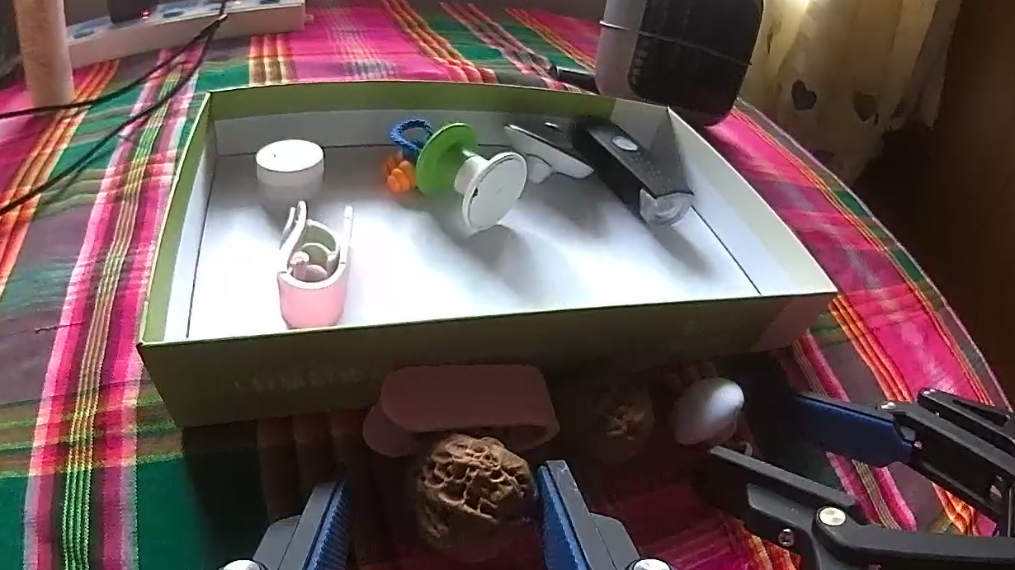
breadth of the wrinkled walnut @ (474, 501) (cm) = 2.7
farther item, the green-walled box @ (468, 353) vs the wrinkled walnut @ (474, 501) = green-walled box
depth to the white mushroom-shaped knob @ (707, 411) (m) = 0.133
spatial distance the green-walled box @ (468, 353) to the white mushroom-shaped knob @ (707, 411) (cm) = 7.3
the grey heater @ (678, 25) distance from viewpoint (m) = 0.256
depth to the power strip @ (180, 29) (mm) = 304
